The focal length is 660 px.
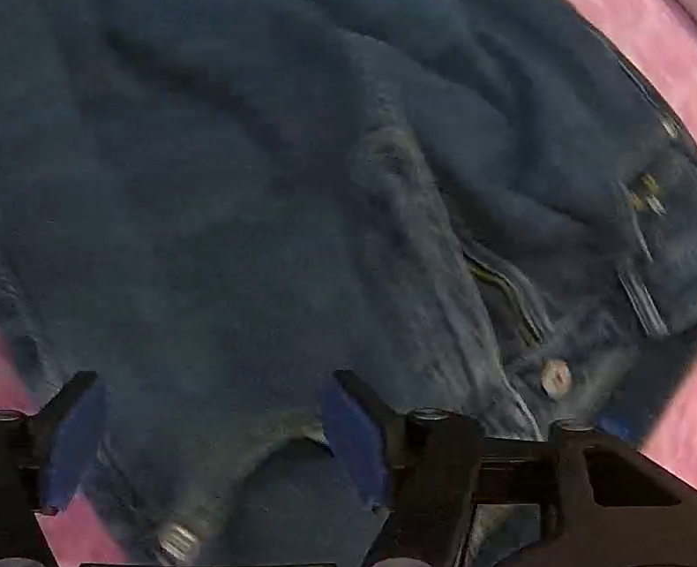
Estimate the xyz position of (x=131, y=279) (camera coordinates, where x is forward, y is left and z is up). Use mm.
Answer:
(222, 76, 1)

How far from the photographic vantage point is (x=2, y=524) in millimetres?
61

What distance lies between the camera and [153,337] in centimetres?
22.1

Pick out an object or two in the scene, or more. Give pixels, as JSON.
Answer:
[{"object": "jeans", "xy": [209, 75]}]

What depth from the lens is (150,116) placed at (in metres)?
0.268

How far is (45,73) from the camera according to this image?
0.248 meters

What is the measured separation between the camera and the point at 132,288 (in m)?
0.221

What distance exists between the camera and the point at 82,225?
0.709 ft

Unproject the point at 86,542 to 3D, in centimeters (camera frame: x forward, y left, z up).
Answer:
(19.1, 8.2, -8.7)

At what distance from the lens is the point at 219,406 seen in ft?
0.733

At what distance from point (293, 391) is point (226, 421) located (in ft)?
0.091

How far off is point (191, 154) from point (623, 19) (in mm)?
414

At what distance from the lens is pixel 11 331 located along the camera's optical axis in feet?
0.693
